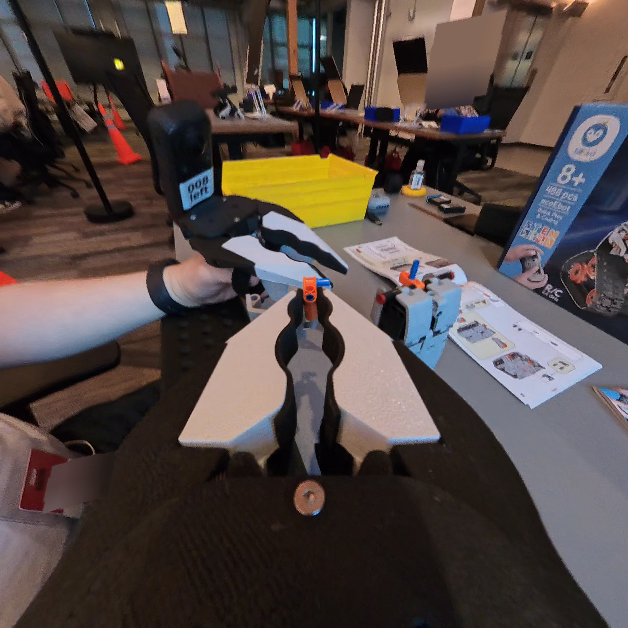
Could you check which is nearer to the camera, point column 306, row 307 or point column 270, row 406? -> Point column 270, row 406
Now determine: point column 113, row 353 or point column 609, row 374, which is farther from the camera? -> Point column 113, row 353
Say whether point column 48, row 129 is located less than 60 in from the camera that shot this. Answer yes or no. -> No
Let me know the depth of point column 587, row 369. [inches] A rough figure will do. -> 11 in
